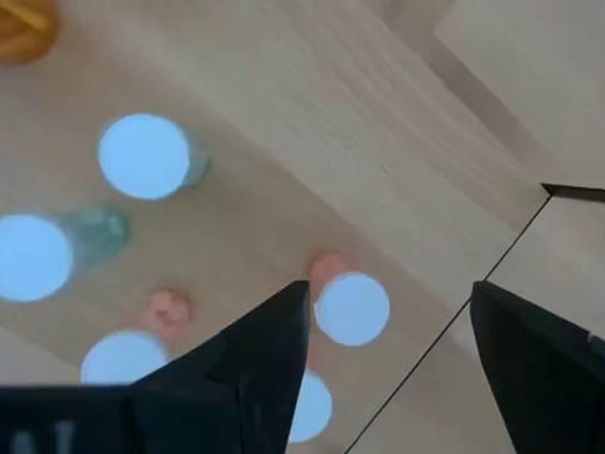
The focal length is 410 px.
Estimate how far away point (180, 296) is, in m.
0.193
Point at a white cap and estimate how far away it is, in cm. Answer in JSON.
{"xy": [23, 247], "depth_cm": 12.1}
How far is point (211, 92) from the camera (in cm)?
18.5
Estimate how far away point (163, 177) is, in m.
0.128
